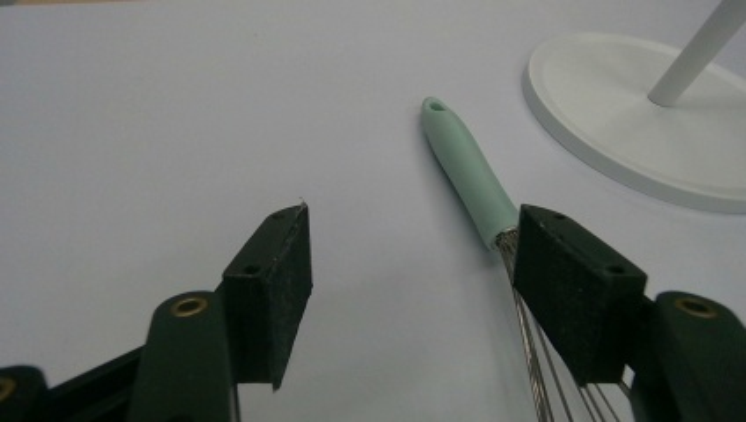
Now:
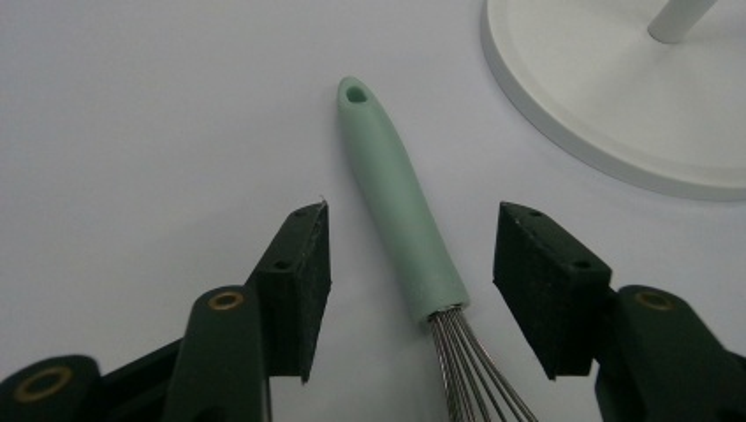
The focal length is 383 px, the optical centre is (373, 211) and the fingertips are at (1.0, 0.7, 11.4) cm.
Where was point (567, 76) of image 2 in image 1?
[590, 117]
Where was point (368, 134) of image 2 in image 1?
[448, 128]
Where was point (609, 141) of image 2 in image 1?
[625, 160]
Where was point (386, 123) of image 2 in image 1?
[461, 123]
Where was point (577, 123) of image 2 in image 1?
[600, 146]
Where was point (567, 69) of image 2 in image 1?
[589, 113]
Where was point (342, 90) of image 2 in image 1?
[426, 104]
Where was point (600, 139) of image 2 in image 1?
[618, 158]
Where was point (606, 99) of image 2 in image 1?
[619, 134]
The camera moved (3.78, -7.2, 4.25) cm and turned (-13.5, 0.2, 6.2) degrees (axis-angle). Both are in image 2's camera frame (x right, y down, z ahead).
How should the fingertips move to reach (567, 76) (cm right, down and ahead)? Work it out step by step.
In image 1: (590, 117)
Lens distortion: small
Corrected for the turn = (590, 117) rotated by (13.5, -0.2, -6.2) degrees = (592, -12)
Shift in y = -12 - 76 = -88 px
Pixels from centre = -12 - 211 = -223 px
Depth = (focal length * move down - pixels from centre * move ahead) / shift = (383 * (-7.2) - (-223) * 4.25) / (-88) = (-2757.6 - (-947.75)) / (-88) = -1809.85 / (-88) = 20.6 cm
Right of the camera = (x - centre x) * depth / focal length = (567 - 373) * 20.6 / 383 = 10.4 cm
Down from the camera = (y - centre y) * depth / focal length = (76 - 211) * 20.6 / 383 = -7.3 cm
Offset = (right, down, depth) - fingertips = (10.4, -7.3, 20.6) - (1.0, 0.7, 11.4) = (9.4, -8.0, 9.2) cm
If I closed now, would that point be between the fingertips? no
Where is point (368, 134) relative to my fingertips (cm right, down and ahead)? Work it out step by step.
In image 1: (448, 128)
Lens distortion: small
Corrected for the turn = (448, 128) rotated by (13.5, -0.2, -6.2) degrees = (438, 18)
Shift in y = 18 - 134 = -116 px
Pixels from centre = 18 - 211 = -193 px
Depth = (focal length * move down - pixels from centre * move ahead) / shift = (383 * (-7.2) - (-193) * 4.25) / (-116) = (-2757.6 - (-820.25)) / (-116) = -1937.35 / (-116) = 16.7 cm
Right of the camera = (x - centre x) * depth / focal length = (368 - 373) * 16.7 / 383 = -0.2 cm
Down from the camera = (y - centre y) * depth / focal length = (134 - 211) * 16.7 / 383 = -3.4 cm
Offset = (right, down, depth) - fingertips = (-0.2, -3.4, 16.7) - (1.0, 0.7, 11.4) = (-1.2, -4.1, 5.3) cm
If I closed now, would that point be between the fingertips? no
